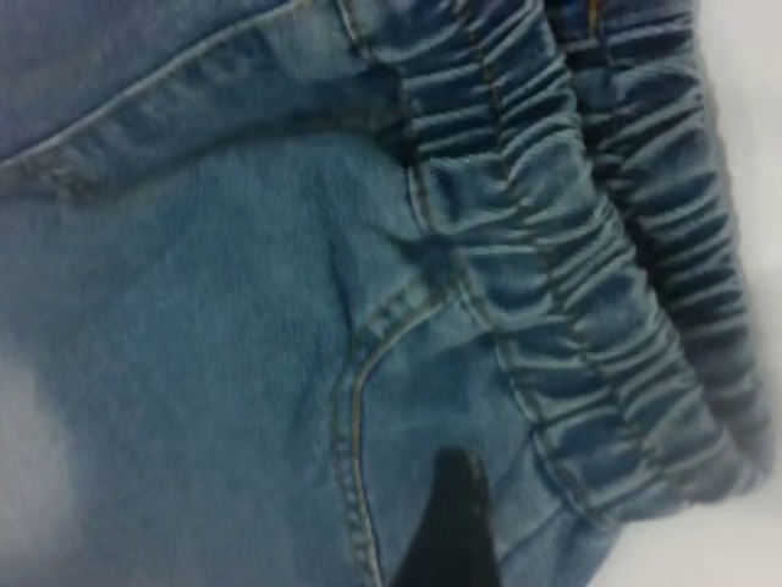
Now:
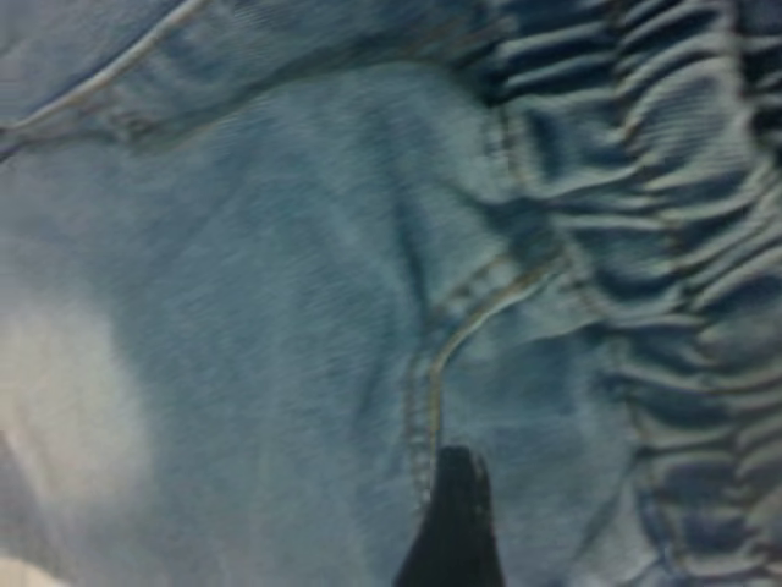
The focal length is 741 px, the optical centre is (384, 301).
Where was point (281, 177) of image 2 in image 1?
[221, 226]
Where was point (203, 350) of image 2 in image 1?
[136, 388]
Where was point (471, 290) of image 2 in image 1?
[390, 311]
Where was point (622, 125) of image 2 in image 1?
[506, 178]
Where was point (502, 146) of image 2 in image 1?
[416, 196]
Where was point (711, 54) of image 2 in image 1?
[564, 126]
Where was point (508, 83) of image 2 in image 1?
[420, 148]
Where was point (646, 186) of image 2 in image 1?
[524, 222]
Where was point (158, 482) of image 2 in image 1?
[81, 525]
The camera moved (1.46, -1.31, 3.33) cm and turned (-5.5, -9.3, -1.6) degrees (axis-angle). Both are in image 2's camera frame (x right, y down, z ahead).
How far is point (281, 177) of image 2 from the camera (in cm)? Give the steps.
In image 1: (221, 226)
Lens distortion: small
Corrected for the turn = (221, 226) rotated by (5.5, 9.3, 1.6) degrees = (346, 153)
Shift in x = 346 - 281 = 65 px
Pixels from centre = 346 - 384 = -38 px
Depth = (focal length · move right - pixels from centre · move ahead) / shift = (741 · 1.46 - (-38) · 3.33) / 65 = (1081.86 - (-126.54)) / 65 = 1208.4 / 65 = 18.6 cm
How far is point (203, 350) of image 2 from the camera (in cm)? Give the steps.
In image 1: (136, 388)
Lens distortion: small
Corrected for the turn = (136, 388) rotated by (5.5, 9.3, 1.6) degrees = (264, 309)
Shift in x = 264 - 203 = 61 px
Pixels from centre = 264 - 384 = -120 px
Depth = (focal length · move right - pixels from centre · move ahead) / shift = (741 · 1.46 - (-120) · 3.33) / 61 = (1081.86 - (-399.6)) / 61 = 1481.46 / 61 = 24.3 cm
